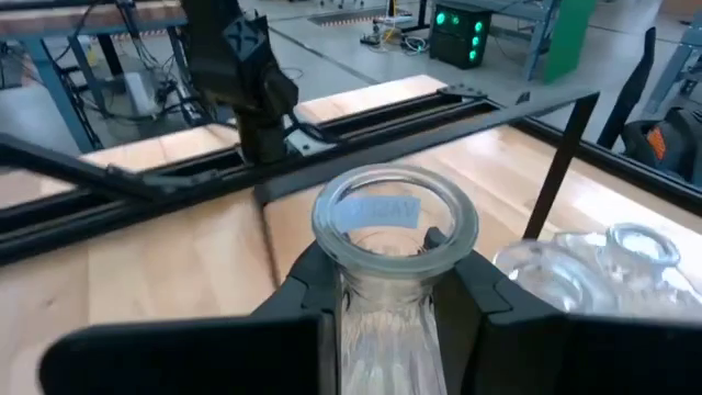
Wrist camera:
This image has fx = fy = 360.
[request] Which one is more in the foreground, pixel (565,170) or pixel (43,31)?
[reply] pixel (565,170)
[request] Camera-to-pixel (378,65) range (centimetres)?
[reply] 315.5 centimeters
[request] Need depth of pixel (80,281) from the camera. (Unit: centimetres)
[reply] 31.8 centimeters
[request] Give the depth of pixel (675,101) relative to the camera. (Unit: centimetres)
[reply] 252.6 centimeters
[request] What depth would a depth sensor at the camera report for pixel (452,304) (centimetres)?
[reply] 7.9 centimeters
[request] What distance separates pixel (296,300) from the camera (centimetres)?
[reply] 6.7 centimeters
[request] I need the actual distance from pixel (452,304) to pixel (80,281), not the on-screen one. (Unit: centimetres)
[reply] 36.1 centimeters
